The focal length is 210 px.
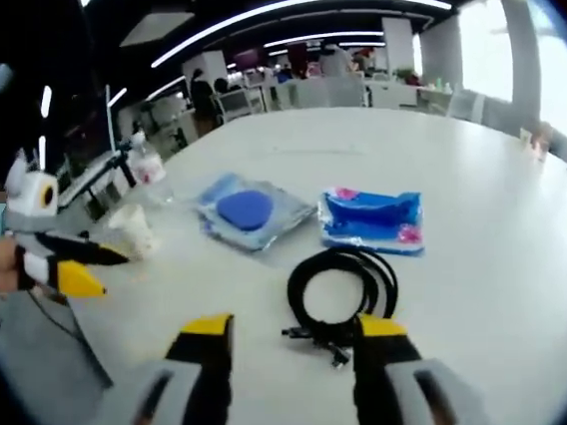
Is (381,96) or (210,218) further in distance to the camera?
(381,96)

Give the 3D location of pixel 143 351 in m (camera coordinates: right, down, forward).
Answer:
(-0.166, 0.157, 0.160)

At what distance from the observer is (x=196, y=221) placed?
0.345 metres

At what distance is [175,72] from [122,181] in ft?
14.871

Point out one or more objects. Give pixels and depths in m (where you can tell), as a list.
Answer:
- white table (500, 262)
- larger blue wipes pack (251, 211): 0.314 m
- coiled black cable (343, 285)

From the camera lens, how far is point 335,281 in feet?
0.666

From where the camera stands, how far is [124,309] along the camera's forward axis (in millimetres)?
211

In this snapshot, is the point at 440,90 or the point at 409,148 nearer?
the point at 409,148

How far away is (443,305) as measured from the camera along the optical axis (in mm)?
146

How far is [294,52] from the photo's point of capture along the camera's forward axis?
2540mm

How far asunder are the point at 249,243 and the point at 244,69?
364.9 centimetres

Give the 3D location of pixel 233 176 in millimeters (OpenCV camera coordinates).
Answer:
(-98, -72, 396)

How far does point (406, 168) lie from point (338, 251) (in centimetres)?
26.2

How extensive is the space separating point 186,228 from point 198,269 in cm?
10.9

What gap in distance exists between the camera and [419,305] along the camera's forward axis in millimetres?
156

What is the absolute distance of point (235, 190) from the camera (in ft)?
1.238

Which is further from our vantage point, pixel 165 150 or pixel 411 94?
pixel 165 150

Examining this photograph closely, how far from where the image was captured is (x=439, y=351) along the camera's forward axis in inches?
4.43
